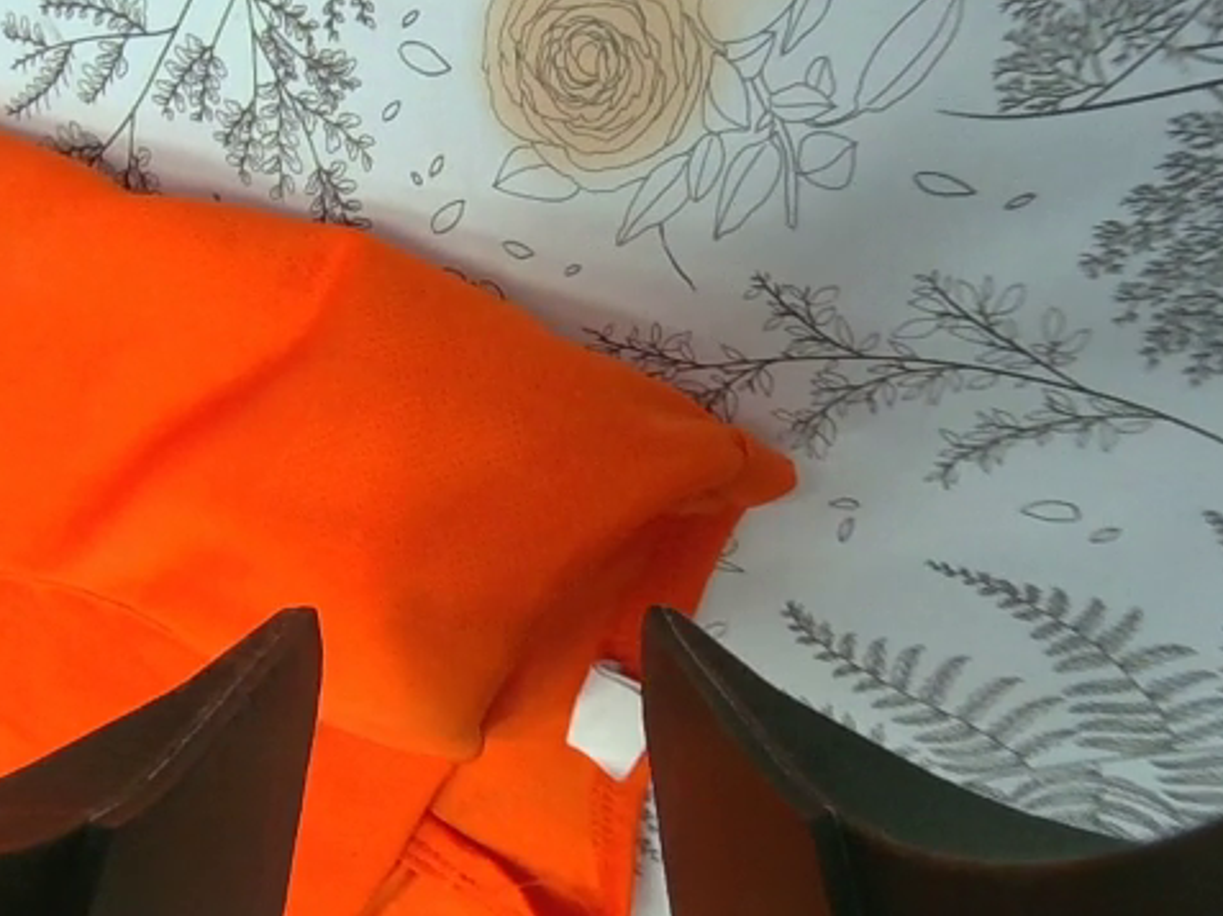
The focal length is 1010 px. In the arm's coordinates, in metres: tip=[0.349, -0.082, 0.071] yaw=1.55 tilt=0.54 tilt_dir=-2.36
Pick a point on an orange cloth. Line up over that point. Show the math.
Orange cloth: pixel (21, 427)
Spot straight below the gripper: (542, 543)
Error right in the image ~ -0.149 m
Error up in the image ~ -0.018 m, after correcting for the viewing angle (in raw pixels, the point is above the landing spot)
Image right, in the arm's axes = (cos(yaw), sin(yaw)) = (cos(1.55), sin(1.55)) = (0.021, 1.000)
Image up, in the arm's axes = (-sin(yaw), cos(yaw)) = (-1.000, 0.021)
Move = error right * image right + error up * image up = -0.149 * (0.021, 1.000) + (-0.018) * (-1.000, 0.021) = (0.015, -0.149) m
Goal = tip + move = (0.349, -0.082) + (0.015, -0.149) = (0.364, -0.231) m
Length of the move = sqrt(0.015**2 + (-0.149)**2) = 0.150 m
Already lined up (within 0.02 m)? 0.150 >= 0.02, so no
